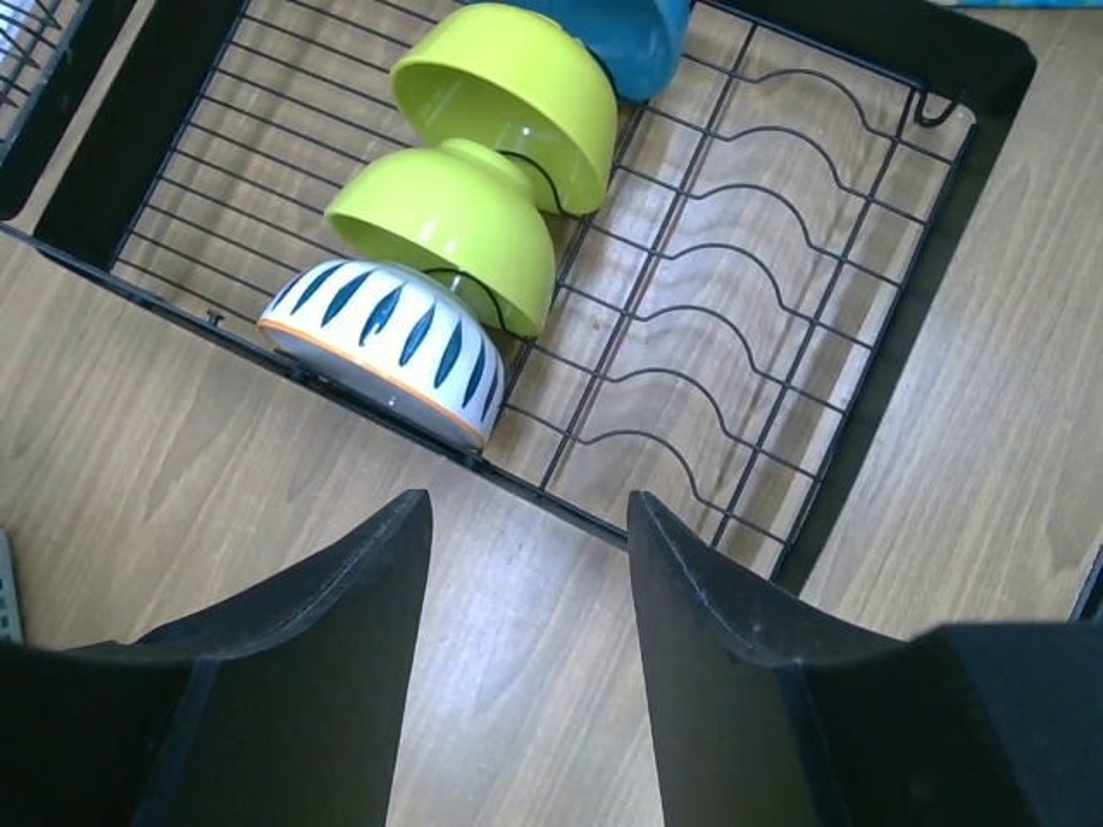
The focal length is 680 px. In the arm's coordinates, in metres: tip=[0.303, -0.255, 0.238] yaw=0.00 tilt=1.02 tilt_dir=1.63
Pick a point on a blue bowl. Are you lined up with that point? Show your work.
Blue bowl: pixel (633, 35)
Going straight down, the gripper lands at: (577, 513)
Error right in the picture ≈ 0.029 m
Error up in the picture ≈ 0.235 m
Picture right, in the arm's axes = (cos(yaw), sin(yaw)) = (cos(0.00), sin(0.00)) = (1.000, 0.000)
Picture up, in the arm's axes = (-sin(yaw), cos(yaw)) = (0.000, 1.000)
Move = error right × picture right + error up × picture up = 0.029 × (1.000, 0.000) + 0.235 × (0.000, 1.000) = (0.029, 0.235) m
Goal = tip + move = (0.303, -0.255) + (0.029, 0.235) = (0.332, -0.020) m
Length of the move = √(0.029² + 0.235²) = 0.237 m
Lined up (within 0.02 m)? 0.237 ≥ 0.02, so no
